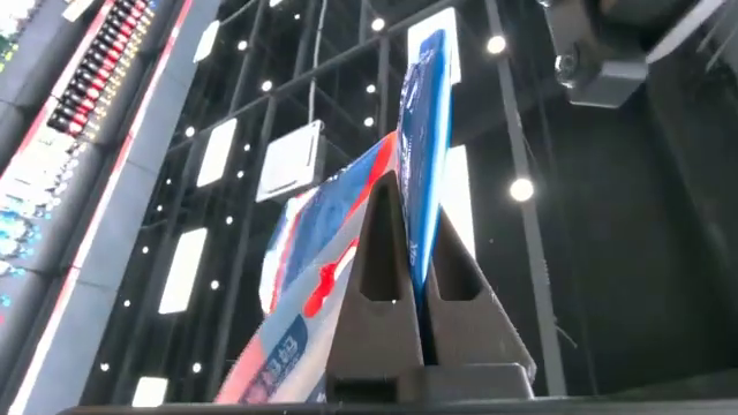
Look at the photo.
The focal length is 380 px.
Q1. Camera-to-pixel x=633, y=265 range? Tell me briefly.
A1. Looks like 8.9 feet.

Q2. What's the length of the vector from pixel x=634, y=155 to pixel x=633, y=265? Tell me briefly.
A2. Roughly 3.0 feet.

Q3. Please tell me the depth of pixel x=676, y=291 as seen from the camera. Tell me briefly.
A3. About 8.4 feet.

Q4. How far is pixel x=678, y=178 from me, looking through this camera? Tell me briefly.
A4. About 9.2 feet.

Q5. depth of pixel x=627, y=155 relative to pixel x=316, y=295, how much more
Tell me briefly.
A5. 9.5 feet behind.

